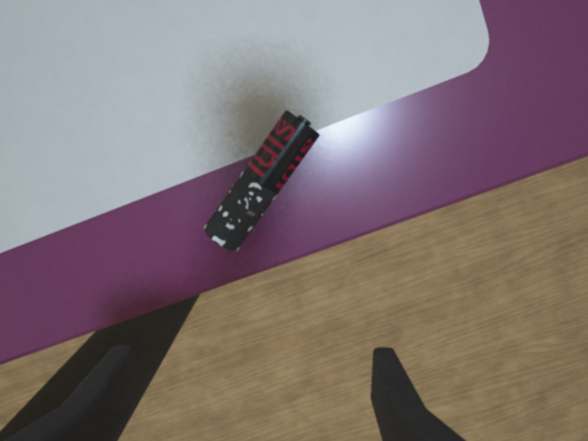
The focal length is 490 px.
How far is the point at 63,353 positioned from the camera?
1.139 metres

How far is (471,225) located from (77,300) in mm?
994

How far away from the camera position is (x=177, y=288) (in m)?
0.184

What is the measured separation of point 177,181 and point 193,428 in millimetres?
1144

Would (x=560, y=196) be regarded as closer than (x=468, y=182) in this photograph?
No

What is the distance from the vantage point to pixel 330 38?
0.164 metres

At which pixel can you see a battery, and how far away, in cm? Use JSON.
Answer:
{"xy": [261, 181], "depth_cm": 16.0}

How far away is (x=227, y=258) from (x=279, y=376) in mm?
1024

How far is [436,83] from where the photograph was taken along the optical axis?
0.167 m

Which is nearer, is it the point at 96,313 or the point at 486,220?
the point at 96,313

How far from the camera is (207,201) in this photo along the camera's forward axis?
0.177 metres

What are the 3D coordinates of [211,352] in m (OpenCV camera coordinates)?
(-0.193, 0.308, 1.133)

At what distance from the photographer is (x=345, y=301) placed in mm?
1103

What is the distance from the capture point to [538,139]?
17.1 centimetres

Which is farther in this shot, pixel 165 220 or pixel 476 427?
pixel 476 427

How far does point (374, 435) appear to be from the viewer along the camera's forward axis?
1.173 m

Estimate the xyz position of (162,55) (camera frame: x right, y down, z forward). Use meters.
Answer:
(-0.045, -0.056, 0.166)
